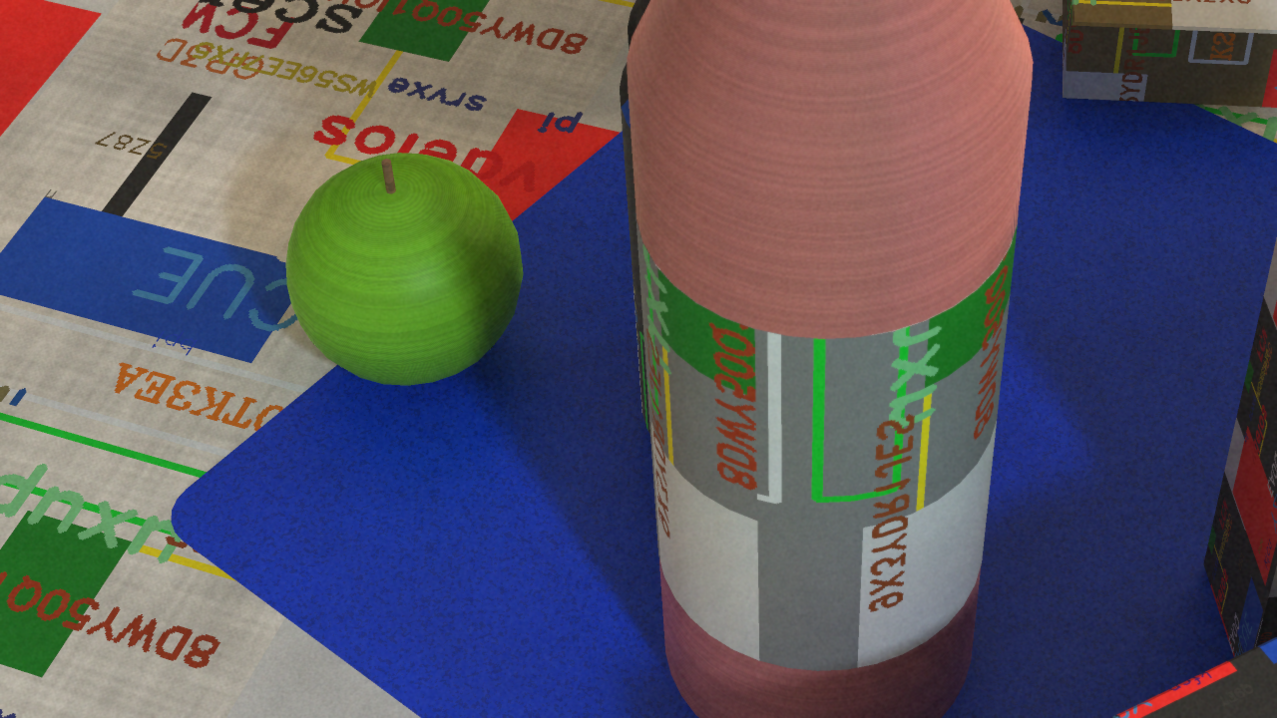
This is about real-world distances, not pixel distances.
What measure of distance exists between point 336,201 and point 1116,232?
223mm

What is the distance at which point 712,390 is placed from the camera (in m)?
0.46

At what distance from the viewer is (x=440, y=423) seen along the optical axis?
0.62m

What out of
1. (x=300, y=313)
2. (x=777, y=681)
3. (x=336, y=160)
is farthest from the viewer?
(x=336, y=160)

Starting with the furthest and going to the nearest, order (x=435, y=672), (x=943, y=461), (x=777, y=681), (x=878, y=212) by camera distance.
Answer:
(x=435, y=672) → (x=777, y=681) → (x=943, y=461) → (x=878, y=212)

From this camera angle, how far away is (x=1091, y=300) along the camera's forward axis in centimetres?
64.1

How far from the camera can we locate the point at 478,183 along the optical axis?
0.61m

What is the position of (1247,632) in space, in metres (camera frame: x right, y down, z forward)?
(0.144, 0.065, 0.545)

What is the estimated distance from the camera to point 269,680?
569 mm

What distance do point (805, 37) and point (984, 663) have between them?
21.9 centimetres

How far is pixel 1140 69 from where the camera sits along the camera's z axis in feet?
2.25

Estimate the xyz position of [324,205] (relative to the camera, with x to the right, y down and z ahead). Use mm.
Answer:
(-82, -40, 603)

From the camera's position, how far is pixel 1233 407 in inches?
24.13

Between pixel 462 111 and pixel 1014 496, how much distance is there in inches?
8.60

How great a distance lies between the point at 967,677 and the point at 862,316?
0.16 meters

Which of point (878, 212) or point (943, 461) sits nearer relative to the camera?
point (878, 212)

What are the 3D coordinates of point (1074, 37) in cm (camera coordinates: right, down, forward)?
(12.9, -9.5, 67.9)

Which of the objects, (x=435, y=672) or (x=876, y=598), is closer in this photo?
(x=876, y=598)

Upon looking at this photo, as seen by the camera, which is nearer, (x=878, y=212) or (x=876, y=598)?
(x=878, y=212)

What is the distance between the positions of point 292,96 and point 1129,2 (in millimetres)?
256

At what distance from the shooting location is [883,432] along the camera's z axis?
456 millimetres

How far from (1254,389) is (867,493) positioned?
4.22 inches

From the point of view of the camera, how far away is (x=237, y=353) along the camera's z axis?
644 mm
